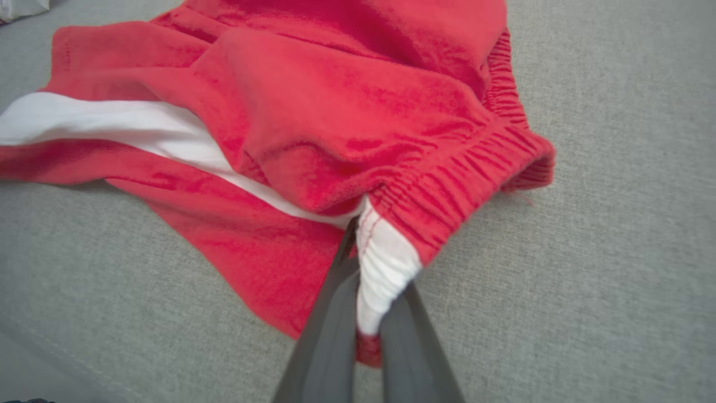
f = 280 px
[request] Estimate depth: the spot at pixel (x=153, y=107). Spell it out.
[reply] Five inches.
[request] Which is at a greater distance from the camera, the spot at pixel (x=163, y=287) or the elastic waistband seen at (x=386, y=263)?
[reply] The spot at pixel (x=163, y=287).
